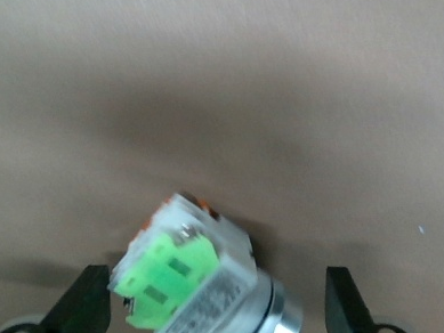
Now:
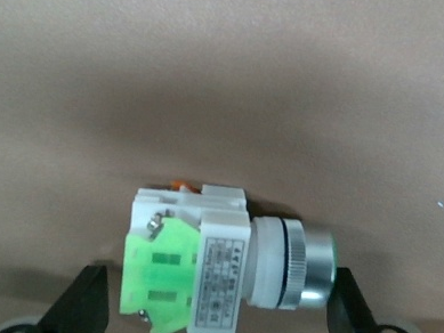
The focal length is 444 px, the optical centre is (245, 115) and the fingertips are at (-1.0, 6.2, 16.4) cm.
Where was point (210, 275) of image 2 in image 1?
[205, 298]
